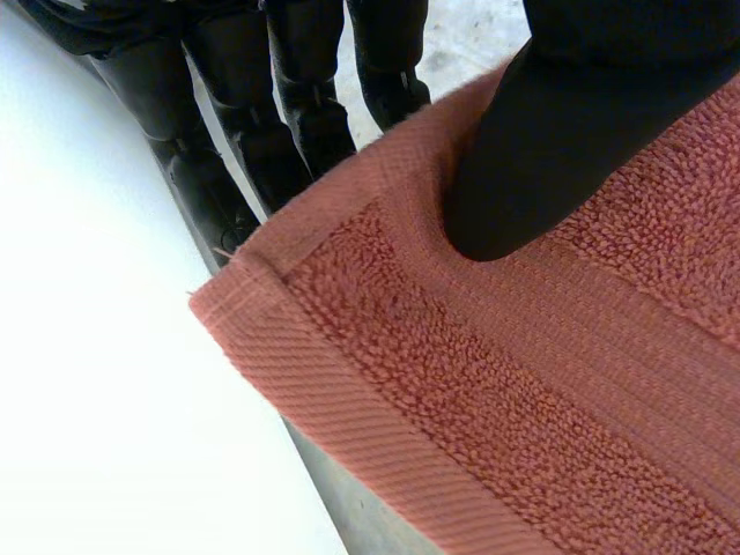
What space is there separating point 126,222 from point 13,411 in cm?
37.3

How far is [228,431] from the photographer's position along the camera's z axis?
495 mm

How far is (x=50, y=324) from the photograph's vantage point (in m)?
0.42

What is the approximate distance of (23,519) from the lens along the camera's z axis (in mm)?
293

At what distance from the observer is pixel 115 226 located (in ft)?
2.03

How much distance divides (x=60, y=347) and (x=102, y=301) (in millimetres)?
95

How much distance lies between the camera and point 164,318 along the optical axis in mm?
562

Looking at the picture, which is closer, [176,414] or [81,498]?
[81,498]

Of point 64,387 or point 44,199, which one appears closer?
point 64,387

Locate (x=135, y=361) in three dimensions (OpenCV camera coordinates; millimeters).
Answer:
(-245, 83, 469)

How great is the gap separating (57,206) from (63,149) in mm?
152

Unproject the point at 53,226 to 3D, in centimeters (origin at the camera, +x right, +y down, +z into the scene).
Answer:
(-36.9, -6.4, 52.3)

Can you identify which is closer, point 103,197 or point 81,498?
point 81,498

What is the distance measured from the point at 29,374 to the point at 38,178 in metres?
0.31

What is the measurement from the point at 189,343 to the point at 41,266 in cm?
17.7

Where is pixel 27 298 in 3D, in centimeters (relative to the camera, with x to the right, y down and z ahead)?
(-32.2, 1.6, 42.1)

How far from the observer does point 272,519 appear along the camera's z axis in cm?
45.0

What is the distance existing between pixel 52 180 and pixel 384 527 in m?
0.59

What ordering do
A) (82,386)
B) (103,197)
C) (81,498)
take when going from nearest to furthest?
1. (81,498)
2. (82,386)
3. (103,197)

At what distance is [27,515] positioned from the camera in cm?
29.5

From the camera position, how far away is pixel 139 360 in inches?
18.70

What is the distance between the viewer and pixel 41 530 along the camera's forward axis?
29.7cm

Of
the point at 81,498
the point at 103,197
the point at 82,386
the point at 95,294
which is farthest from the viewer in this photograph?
the point at 103,197
